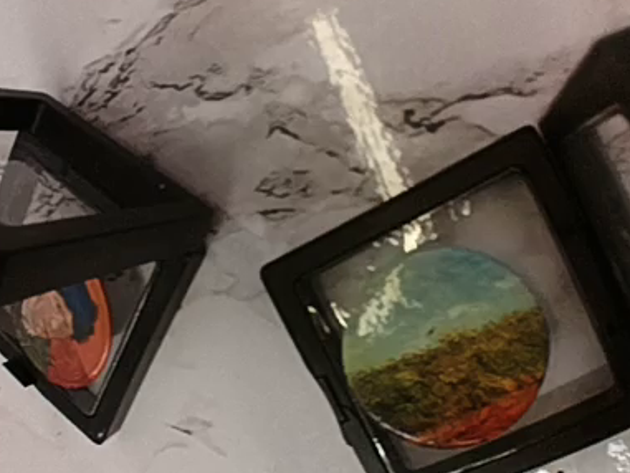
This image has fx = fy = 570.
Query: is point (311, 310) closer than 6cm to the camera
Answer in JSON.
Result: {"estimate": false}
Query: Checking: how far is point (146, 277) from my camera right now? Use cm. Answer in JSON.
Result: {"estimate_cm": 14.0}
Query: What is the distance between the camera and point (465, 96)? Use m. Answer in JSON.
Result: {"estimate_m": 0.122}
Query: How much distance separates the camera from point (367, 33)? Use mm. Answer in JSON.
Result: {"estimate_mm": 128}
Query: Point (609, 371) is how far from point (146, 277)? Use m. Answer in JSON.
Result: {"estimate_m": 0.113}
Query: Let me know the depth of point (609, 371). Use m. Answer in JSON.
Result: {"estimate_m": 0.114}
